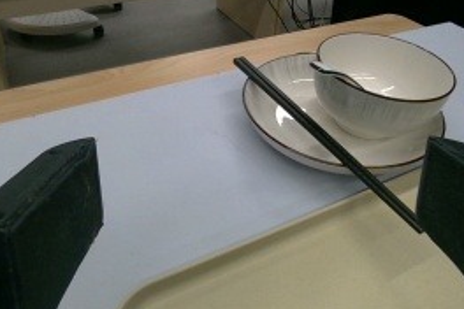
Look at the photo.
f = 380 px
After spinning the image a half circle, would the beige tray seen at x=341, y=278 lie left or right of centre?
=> Left.
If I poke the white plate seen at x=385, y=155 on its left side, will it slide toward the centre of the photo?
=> No.
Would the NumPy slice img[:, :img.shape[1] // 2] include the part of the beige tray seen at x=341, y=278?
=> No.
